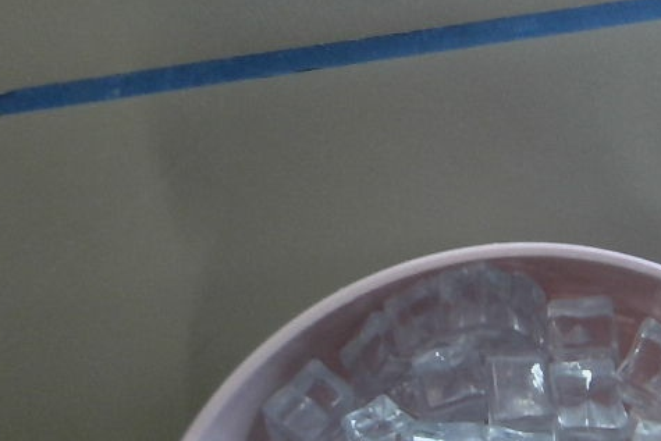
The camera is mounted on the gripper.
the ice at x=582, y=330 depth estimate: 21.2 cm
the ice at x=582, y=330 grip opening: 2.3 cm
